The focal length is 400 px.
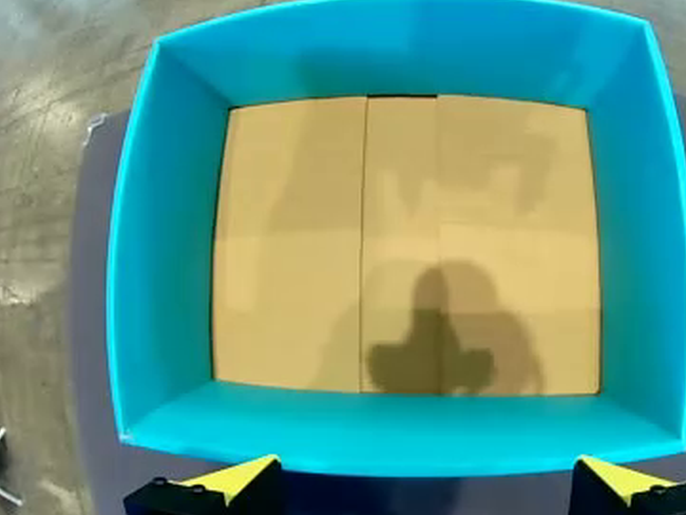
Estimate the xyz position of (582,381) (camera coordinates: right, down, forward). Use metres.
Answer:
(0.205, 0.105, 0.290)

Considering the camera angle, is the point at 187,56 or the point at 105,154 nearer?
the point at 187,56

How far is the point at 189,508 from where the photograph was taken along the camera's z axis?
68mm

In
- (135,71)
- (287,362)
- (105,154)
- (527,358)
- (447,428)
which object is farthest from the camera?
(135,71)

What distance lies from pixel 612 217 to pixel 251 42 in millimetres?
327

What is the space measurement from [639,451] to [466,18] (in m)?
0.306

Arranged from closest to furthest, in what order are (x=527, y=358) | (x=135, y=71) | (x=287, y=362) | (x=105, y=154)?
(x=527, y=358)
(x=287, y=362)
(x=105, y=154)
(x=135, y=71)

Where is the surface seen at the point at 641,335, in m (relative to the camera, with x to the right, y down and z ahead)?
(0.209, 0.051, 0.223)

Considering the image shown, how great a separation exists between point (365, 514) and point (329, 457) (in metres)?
0.174

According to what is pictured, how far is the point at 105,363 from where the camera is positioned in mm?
398

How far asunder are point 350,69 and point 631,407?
1.175 feet

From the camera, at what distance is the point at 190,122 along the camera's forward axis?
0.328m

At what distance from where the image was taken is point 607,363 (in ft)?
0.912

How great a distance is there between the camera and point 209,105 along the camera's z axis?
0.356 m

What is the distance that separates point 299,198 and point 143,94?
0.171m

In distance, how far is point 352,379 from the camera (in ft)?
1.095

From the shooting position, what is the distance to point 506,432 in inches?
8.66

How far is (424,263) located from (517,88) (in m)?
0.183

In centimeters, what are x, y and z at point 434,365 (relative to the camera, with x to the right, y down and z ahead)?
(7.5, 9.0, 32.0)

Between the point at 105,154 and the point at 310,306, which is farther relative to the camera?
the point at 105,154

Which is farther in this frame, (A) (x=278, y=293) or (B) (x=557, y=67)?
(A) (x=278, y=293)

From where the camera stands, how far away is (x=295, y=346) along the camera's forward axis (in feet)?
1.142

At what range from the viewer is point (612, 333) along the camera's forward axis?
27.0cm
